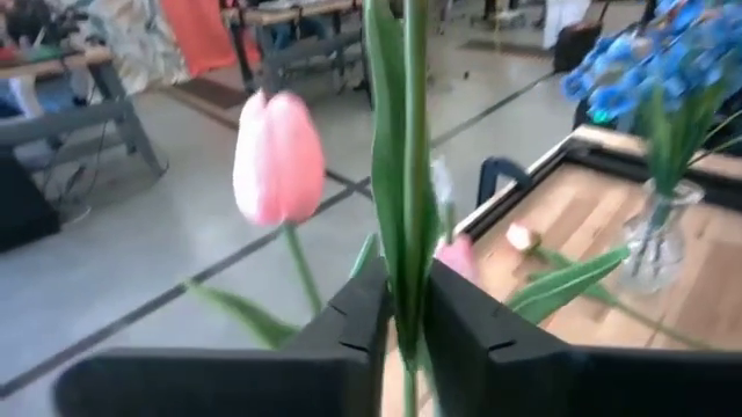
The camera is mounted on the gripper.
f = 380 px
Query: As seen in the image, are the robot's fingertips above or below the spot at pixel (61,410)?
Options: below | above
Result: above
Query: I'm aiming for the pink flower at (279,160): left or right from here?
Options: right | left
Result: left
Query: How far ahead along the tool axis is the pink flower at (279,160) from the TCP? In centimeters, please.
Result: 2.5 cm
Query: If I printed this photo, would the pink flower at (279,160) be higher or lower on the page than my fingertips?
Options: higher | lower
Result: higher
